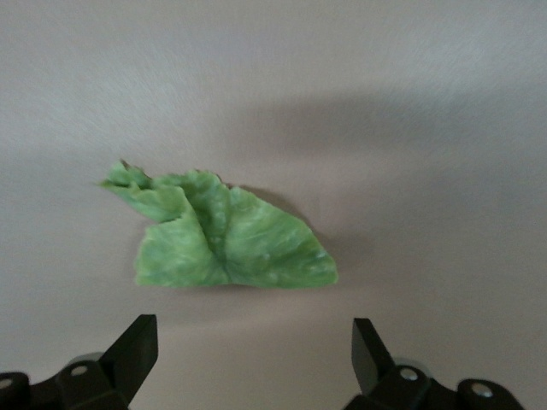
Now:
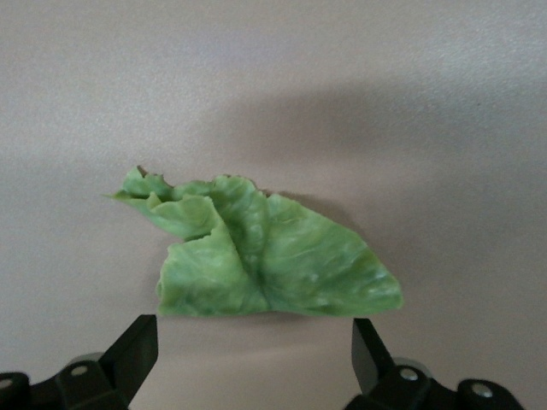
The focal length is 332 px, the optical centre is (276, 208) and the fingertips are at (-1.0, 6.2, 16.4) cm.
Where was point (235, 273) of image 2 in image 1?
[201, 250]
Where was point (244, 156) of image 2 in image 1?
[212, 155]
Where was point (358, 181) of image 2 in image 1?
[307, 177]
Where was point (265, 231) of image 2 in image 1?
[227, 217]
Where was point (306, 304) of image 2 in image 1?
[260, 278]
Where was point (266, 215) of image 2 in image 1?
[228, 204]
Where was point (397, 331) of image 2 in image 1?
[334, 302]
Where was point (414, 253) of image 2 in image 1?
[353, 238]
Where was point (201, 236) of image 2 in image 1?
[173, 219]
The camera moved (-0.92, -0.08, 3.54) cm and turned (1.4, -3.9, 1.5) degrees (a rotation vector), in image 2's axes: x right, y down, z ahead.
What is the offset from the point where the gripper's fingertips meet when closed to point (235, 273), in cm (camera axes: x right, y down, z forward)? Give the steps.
Same point in image 1: (201, 250)
Lens distortion: small
Without the rotation = (201, 250) rotated by (-1.4, 3.9, -1.5) degrees = (225, 259)
Shift in y = 259 - 273 = -14 px
Pixels from centre = 259 - 208 = 51 px
Depth = (focal length · move down - pixels from centre · move ahead) / shift = (332 · (-0.08) - 51 · 3.54) / (-14) = (-26.56 - 180.54) / (-14) = -207.1 / (-14) = 14.8 cm
Right of the camera = (x - centre x) · depth / focal length = (235 - 276) · 14.8 / 332 = -1.8 cm
Down from the camera = (y - centre y) · depth / focal length = (273 - 208) · 14.8 / 332 = 2.9 cm
From the fingertips = (right, down, depth) - fingertips = (-1.8, 2.9, 14.8) - (-1.0, 6.2, 16.4) = (-0.8, -3.3, -1.6) cm
Is that point where the fingertips would close? no
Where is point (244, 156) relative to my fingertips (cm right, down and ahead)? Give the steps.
Same point in image 1: (212, 155)
Lens distortion: small
Without the rotation = (212, 155) rotated by (-1.4, 3.9, -1.5) degrees = (234, 165)
Shift in x = 234 - 244 = -10 px
Pixels from centre = 234 - 276 = -42 px
Depth = (focal length · move right - pixels from centre · move ahead) / shift = (332 · (-0.92) - (-42) · 3.54) / (-10) = (-305.44 - (-148.68)) / (-10) = -156.76 / (-10) = 15.7 cm
Right of the camera = (x - centre x) · depth / focal length = (244 - 276) · 15.7 / 332 = -1.5 cm
Down from the camera = (y - centre y) · depth / focal length = (156 - 208) · 15.7 / 332 = -2.5 cm
From the fingertips = (right, down, depth) - fingertips = (-1.5, -2.5, 15.7) - (-1.0, 6.2, 16.4) = (-0.5, -8.7, -0.7) cm
Is that point where the fingertips would close? no
